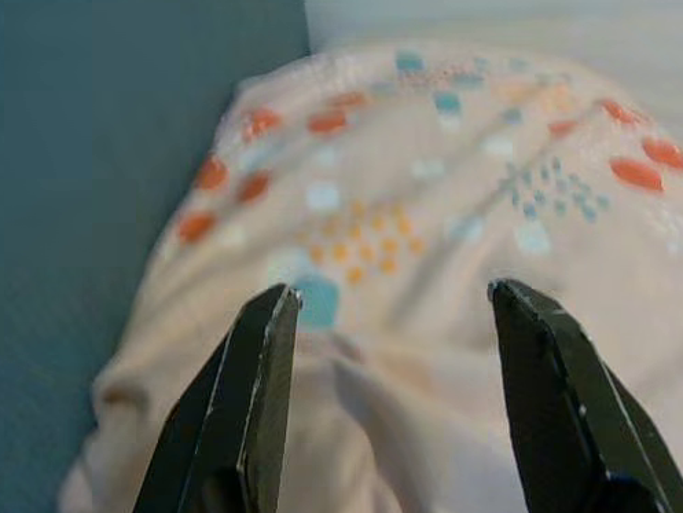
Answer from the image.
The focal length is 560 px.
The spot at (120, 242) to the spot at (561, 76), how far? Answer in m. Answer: around 0.322 m
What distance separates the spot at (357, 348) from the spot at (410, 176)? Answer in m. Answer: around 0.111 m
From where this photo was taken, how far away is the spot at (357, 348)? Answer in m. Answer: around 0.197 m
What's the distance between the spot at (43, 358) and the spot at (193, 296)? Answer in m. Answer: around 0.057 m
